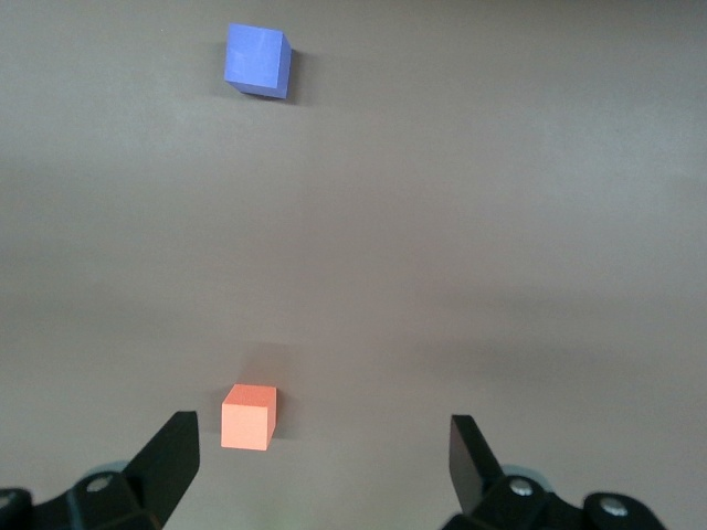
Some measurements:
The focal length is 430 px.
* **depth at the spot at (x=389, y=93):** 0.530 metres
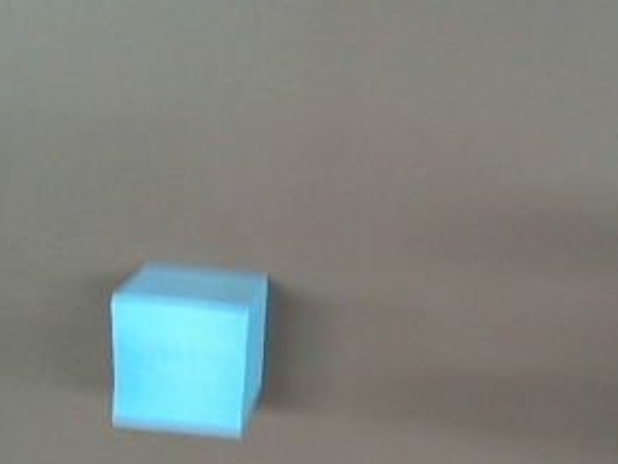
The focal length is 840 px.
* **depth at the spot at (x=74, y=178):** 0.424 metres
